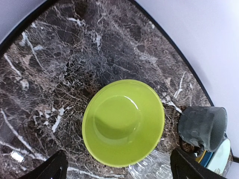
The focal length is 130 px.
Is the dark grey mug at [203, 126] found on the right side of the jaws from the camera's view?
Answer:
yes
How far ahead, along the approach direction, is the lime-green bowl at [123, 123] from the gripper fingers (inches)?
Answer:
3.6
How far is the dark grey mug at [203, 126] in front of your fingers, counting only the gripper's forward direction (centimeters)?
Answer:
8.0
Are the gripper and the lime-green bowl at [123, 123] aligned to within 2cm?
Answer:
no
